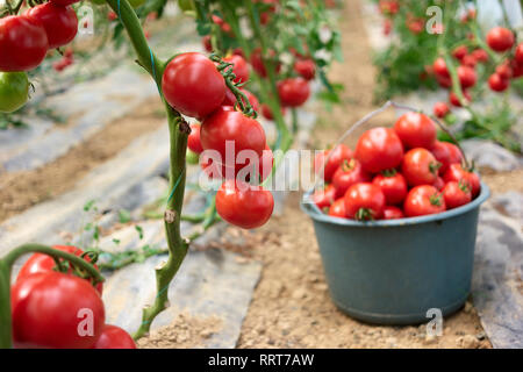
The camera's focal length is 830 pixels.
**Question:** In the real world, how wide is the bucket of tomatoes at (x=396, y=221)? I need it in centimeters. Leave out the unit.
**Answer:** 34.2

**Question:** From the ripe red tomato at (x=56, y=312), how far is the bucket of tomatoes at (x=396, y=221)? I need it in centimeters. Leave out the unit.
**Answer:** 61.0

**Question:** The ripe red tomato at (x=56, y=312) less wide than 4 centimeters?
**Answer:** No

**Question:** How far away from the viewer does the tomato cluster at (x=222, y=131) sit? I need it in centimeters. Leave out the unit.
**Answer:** 88.2

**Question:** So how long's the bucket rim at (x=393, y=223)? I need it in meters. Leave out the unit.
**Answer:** 0.298

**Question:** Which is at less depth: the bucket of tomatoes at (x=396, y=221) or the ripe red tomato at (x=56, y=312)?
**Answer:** ripe red tomato

